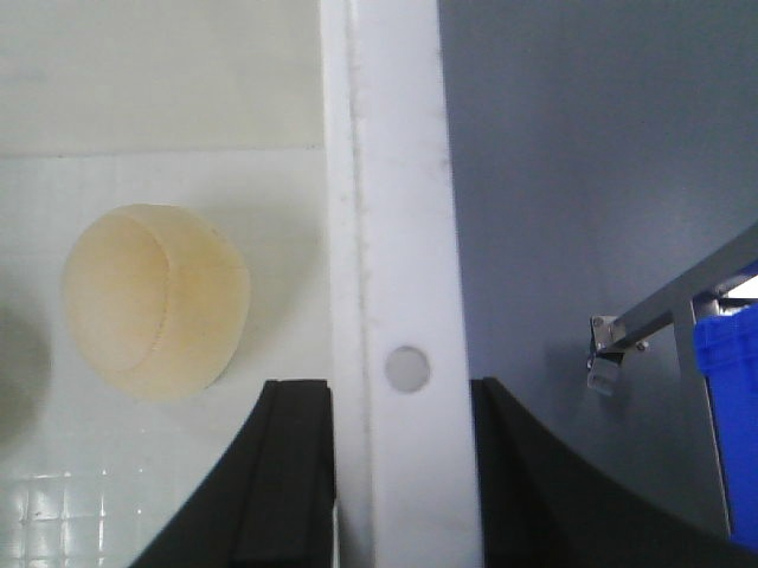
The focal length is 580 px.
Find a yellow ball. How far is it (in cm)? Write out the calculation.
Location: (155, 299)
Opposite edges: (74, 247), (234, 353)
Size in the image = √((234 − 74)² + (353 − 247)²) = 192 px
Physical size ≈ 8.8 cm
Depth = focal length × physical size ÷ size in the image = 580 × 8.8 ÷ 192 = 26.6 cm
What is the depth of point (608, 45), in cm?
133.3
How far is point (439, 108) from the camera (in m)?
0.10
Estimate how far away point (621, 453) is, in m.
1.10
